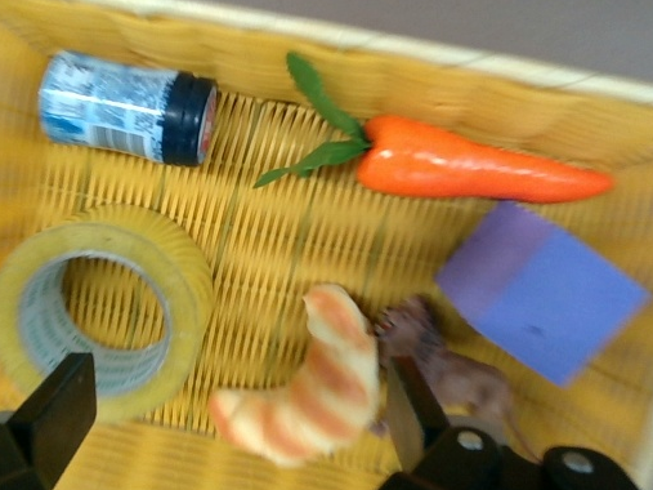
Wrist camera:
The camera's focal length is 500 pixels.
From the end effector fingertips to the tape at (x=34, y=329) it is 17 cm.
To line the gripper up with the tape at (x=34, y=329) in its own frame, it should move 12 cm left and 3 cm down.
